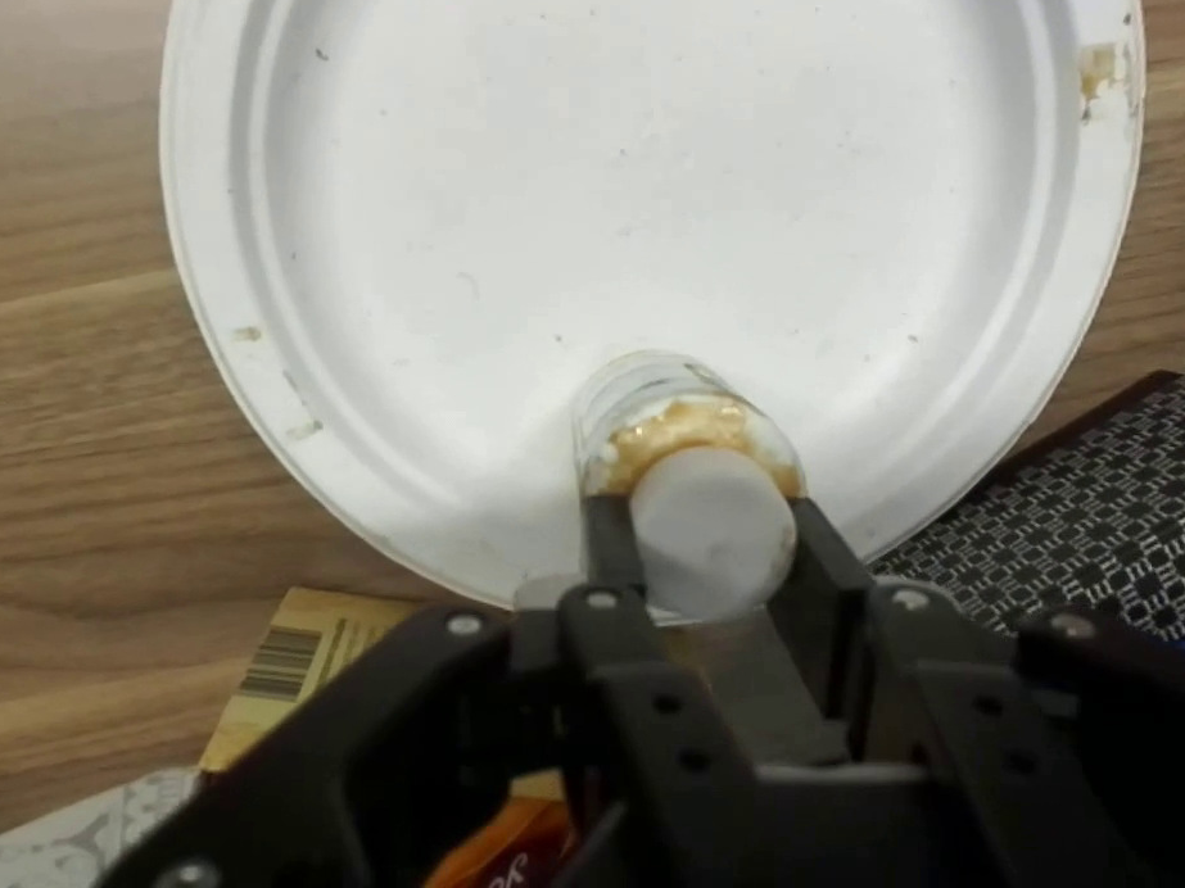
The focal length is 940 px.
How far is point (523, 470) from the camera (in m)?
0.239
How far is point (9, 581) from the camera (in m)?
0.252
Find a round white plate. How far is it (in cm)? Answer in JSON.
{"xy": [631, 195], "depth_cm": 22.9}
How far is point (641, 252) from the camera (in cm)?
23.3
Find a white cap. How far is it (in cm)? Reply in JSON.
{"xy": [715, 528], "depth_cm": 15.3}
